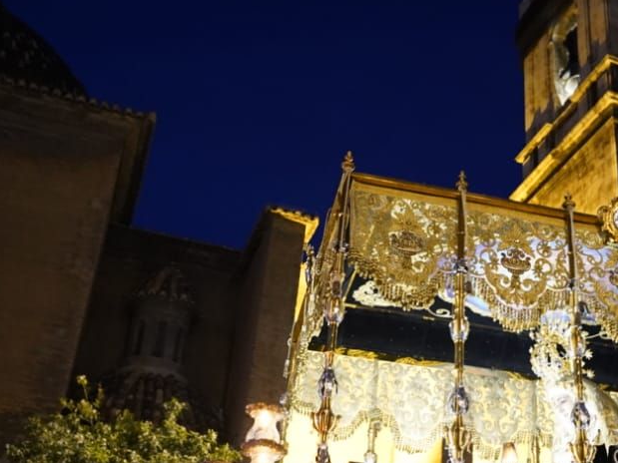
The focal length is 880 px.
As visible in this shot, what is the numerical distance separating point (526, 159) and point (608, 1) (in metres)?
5.30

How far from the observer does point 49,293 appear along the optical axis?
1773 centimetres

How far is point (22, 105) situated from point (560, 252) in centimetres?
1512

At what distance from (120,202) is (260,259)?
178 inches

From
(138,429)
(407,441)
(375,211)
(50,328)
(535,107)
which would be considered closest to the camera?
(375,211)

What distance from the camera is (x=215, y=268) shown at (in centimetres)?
2207

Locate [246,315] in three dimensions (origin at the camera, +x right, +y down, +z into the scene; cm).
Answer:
(-137, 193, 2010)

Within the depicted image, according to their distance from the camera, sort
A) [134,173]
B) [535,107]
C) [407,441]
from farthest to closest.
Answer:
[535,107] > [134,173] > [407,441]

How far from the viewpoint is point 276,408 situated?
624 cm

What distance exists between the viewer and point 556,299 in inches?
285

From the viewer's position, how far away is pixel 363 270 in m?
6.86

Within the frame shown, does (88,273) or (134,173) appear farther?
(134,173)

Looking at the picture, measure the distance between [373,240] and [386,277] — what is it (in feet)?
1.03

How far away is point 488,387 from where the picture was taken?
1016 cm

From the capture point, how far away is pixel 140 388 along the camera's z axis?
62.3ft

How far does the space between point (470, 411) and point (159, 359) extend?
35.3 feet

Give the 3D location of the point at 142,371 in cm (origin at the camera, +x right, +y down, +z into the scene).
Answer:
(-349, 302, 1912)

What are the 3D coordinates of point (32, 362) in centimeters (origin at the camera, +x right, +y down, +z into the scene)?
(-507, 248, 1695)

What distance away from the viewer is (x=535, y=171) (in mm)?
26651

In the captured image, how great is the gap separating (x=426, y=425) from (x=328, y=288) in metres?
3.55

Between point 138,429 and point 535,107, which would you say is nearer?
point 138,429

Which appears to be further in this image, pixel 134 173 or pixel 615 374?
pixel 134 173

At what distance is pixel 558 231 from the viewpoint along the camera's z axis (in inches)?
291
